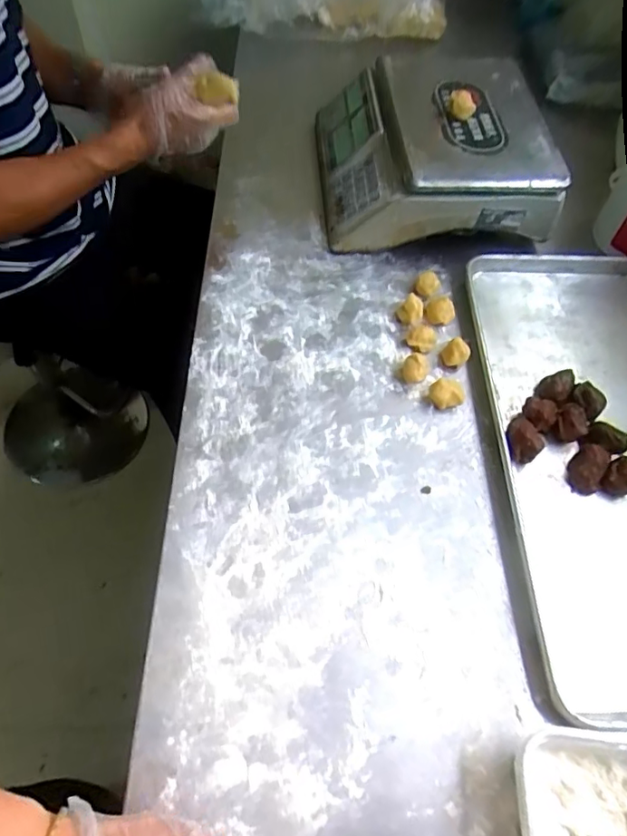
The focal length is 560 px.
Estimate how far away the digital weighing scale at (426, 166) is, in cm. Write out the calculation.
Edge pixels: (318, 166), (567, 166)
Physical size ~ 38.3 cm
Size in pixels = 567 - 318 = 249 px
Depth = focal length * physical size / size in pixels = 560 * 38.3 / 249 = 86.1 cm
